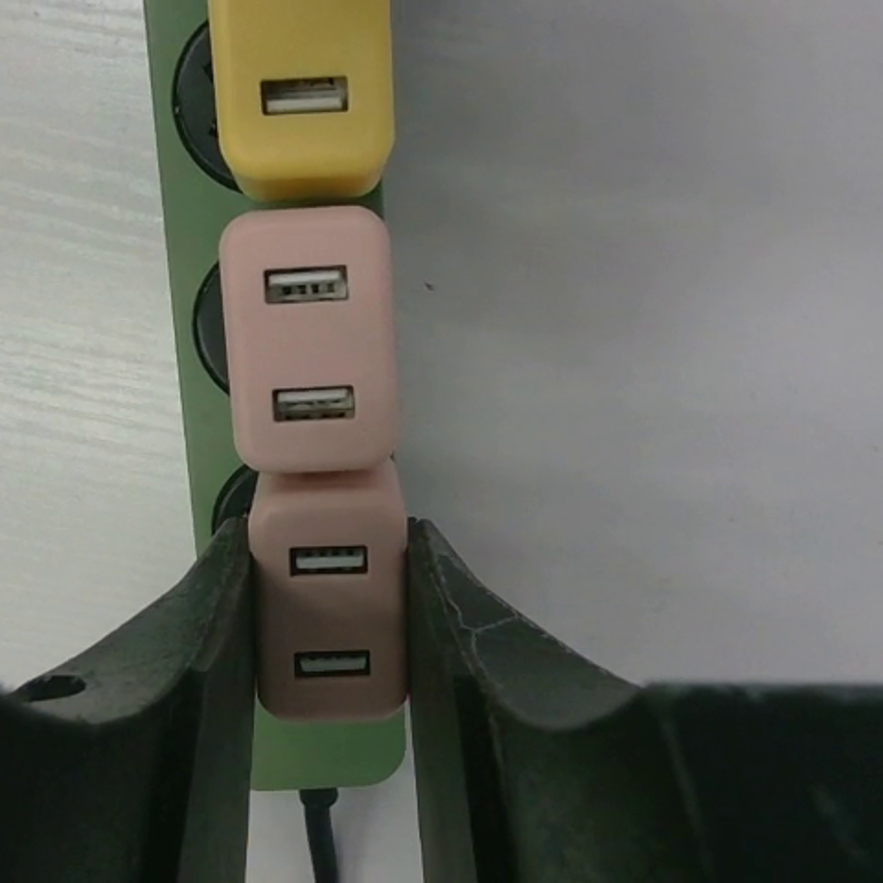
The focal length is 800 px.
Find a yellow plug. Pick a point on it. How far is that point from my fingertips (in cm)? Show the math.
Where the fingertips would meet: at (333, 534), depth ≈ 15.0 cm
Yellow plug: at (298, 50), depth ≈ 11.2 cm
Ahead = object depth - fingertip depth = 11.2 - 15.0 = -3.8 cm
Right of the fingertips ≈ -0.4 cm
Down from the fingertips ≈ -7.2 cm
Distance = √(ahead² + right² + down²) = √((-3.8)² + (-0.4)² + (-7.2)²) = 8.2 cm
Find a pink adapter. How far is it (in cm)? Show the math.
Pixel: (304, 256)
Edges: (301, 208), (317, 472)
Size in pixels = √((317 - 301)² + (472 - 208)²) = 264 px
Physical size ≈ 4.0 cm
Distance = focal length × physical size / size in pixels = 800 × 4.0 / 264 = 12.1 cm
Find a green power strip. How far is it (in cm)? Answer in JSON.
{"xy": [309, 755], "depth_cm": 18.3}
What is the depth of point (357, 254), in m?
0.118
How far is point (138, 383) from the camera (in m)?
0.197
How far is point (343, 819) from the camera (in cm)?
22.4
